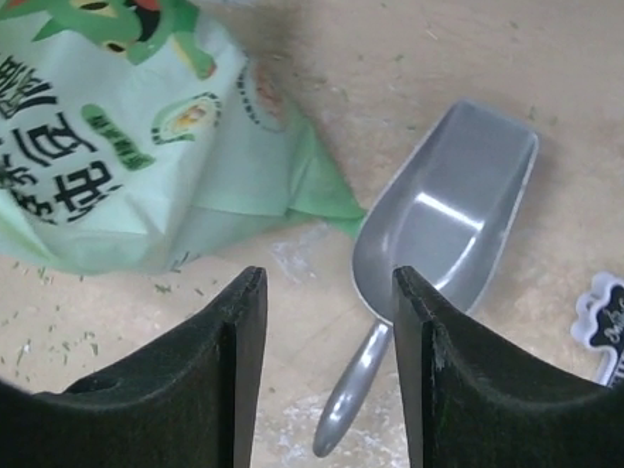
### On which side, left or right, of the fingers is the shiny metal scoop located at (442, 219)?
Right.

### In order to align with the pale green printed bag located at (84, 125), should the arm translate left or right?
Left.

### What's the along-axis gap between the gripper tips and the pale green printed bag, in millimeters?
Around 109 millimetres.

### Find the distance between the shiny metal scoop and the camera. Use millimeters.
Around 360 millimetres.

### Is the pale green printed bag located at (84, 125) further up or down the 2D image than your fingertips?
Up.

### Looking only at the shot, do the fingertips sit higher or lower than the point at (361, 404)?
Higher.

